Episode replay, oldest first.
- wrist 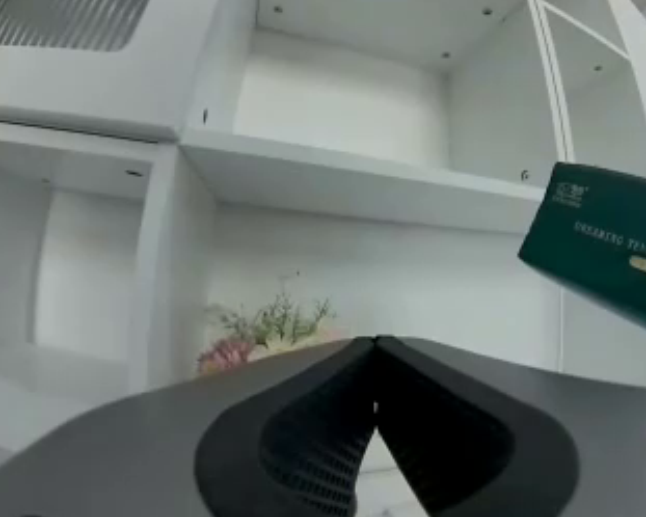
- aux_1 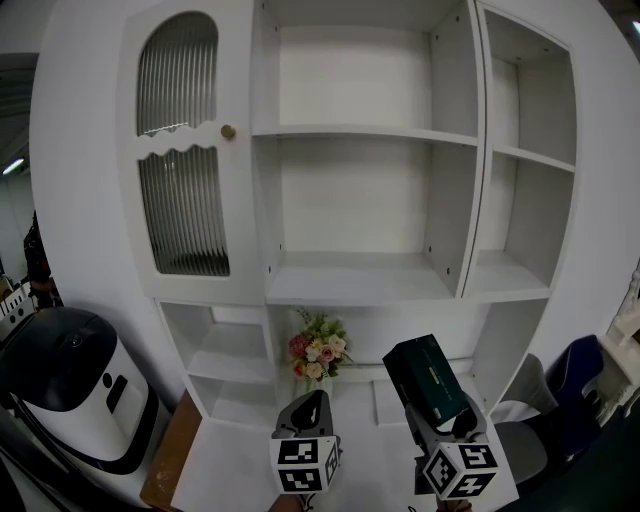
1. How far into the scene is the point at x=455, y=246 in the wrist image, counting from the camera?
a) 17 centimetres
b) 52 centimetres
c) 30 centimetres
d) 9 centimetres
b)
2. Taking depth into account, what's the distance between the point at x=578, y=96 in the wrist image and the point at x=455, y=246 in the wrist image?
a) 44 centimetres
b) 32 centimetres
a)
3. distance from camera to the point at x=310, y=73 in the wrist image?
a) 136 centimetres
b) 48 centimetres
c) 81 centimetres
b)
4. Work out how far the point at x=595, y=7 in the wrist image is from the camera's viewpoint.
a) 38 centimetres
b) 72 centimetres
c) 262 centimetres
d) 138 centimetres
a)
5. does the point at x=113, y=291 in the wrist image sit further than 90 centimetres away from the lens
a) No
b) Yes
a)
